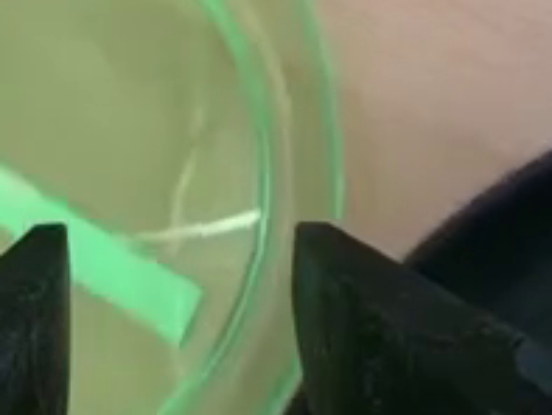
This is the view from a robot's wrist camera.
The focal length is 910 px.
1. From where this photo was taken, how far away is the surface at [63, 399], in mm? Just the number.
95
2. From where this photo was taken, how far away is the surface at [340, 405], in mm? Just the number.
97
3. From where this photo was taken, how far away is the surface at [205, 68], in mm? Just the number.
175
